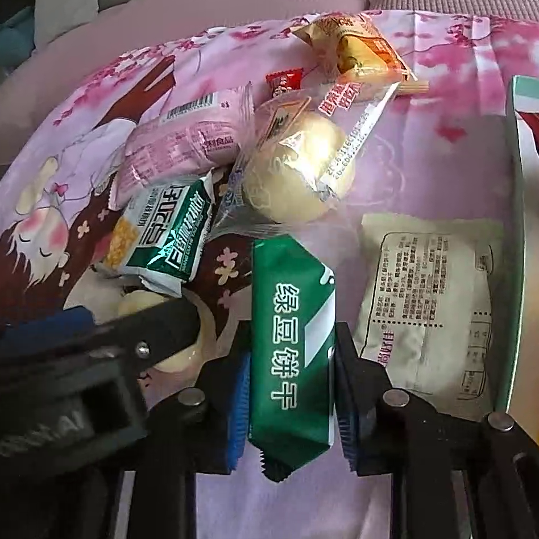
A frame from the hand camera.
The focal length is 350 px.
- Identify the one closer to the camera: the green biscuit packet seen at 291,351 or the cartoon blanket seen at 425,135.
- the green biscuit packet
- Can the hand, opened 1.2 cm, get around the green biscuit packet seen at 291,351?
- nope
